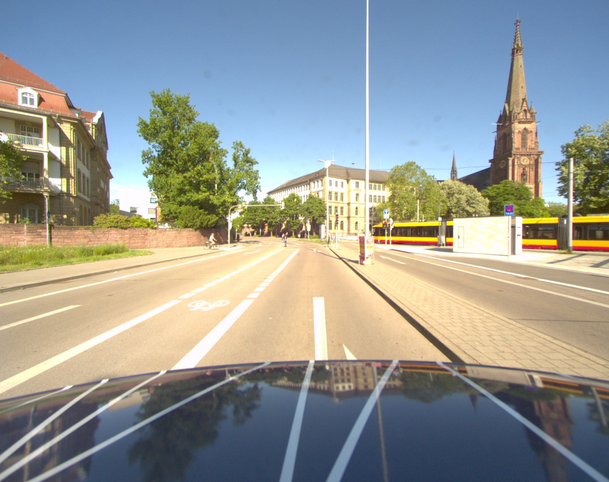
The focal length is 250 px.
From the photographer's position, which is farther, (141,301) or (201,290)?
(201,290)

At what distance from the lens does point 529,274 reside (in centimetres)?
995

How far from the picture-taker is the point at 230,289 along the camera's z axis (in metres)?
7.94

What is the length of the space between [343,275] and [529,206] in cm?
9047

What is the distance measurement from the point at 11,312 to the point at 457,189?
76.1 meters

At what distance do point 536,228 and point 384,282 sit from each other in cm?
2635

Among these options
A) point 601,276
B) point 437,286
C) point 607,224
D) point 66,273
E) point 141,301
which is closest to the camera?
point 141,301

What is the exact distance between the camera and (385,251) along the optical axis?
925 inches

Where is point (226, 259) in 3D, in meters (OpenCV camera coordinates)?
(-5.49, 1.29, 17.71)

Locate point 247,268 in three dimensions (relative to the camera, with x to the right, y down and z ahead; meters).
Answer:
(-2.93, 1.39, 12.91)

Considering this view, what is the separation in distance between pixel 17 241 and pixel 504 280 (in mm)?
31353

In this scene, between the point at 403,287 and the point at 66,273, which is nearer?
the point at 403,287

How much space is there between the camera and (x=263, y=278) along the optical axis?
32.0 feet

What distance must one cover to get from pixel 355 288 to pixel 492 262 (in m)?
11.2

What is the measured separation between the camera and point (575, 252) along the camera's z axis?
18954 mm

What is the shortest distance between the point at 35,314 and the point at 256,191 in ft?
105

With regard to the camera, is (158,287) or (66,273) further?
(66,273)

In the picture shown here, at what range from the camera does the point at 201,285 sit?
8.79 metres

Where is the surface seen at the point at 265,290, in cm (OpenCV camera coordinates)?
(-119, 150, 769)

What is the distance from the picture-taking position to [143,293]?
25.6 feet

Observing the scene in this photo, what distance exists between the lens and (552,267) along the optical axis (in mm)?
11611

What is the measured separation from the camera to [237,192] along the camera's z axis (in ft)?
119

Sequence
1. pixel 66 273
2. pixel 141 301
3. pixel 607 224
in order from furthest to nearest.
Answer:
pixel 607 224 > pixel 66 273 > pixel 141 301
